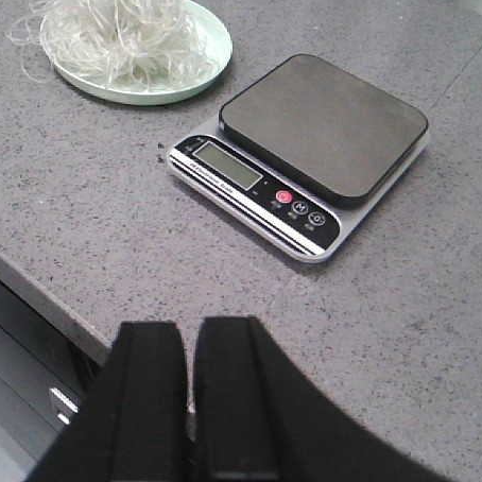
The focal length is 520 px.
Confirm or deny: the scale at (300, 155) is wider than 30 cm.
no
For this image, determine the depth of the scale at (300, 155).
39.9 cm
